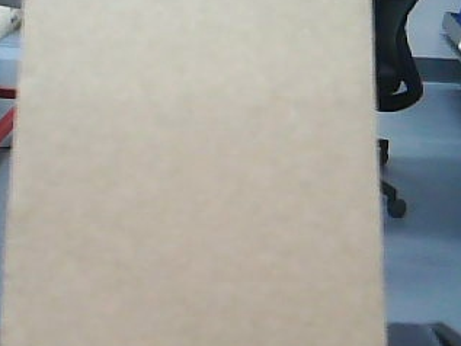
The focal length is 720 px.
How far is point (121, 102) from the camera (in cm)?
8.5
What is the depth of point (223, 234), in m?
0.082
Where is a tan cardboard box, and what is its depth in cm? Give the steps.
Position in the image: (191, 201)
Endpoints: (9, 200), (378, 200)
Size in the image = 378 - 9 = 369 px
True size ≈ 4.3 cm
Distance = focal length * true size / size in the image = 720 * 4.3 / 369 = 8.4 cm
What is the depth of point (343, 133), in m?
0.084
